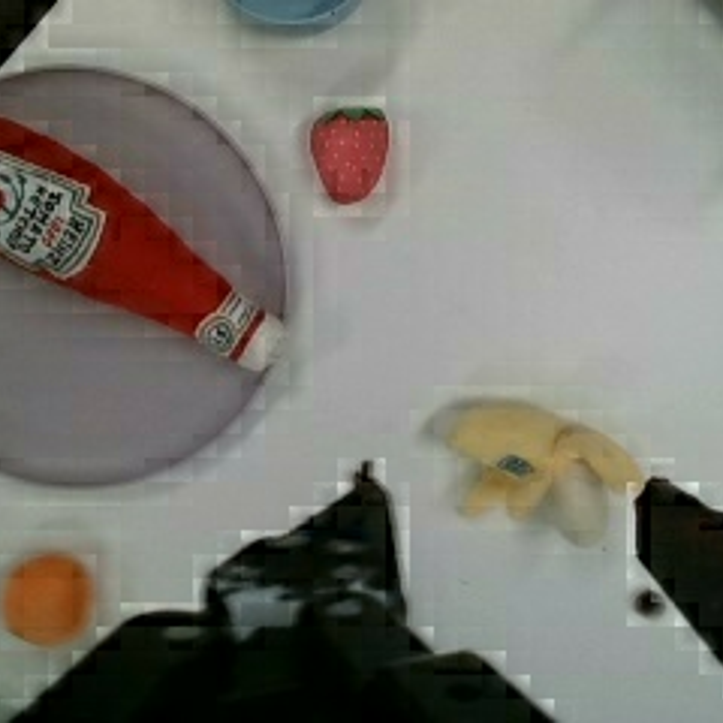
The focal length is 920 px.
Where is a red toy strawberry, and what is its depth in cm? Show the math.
Pixel: (350, 152)
Edges: (350, 109), (350, 203)
Size in the image = 203 - 109 = 94 px
Real size ≈ 5.5 cm
Depth = focal length * real size / size in the image = 920 * 5.5 / 94 = 53.8 cm
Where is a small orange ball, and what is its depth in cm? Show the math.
Pixel: (49, 597)
Edges: (48, 549), (48, 646)
Size in the image = 646 - 549 = 97 px
Real size ≈ 5.7 cm
Depth = focal length * real size / size in the image = 920 * 5.7 / 97 = 54.1 cm
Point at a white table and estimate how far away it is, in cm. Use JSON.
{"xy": [622, 272], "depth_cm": 57.6}
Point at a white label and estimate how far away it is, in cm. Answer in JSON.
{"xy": [52, 224], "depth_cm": 51.8}
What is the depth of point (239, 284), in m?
0.569
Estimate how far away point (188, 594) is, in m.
0.572
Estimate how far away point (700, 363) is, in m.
0.575
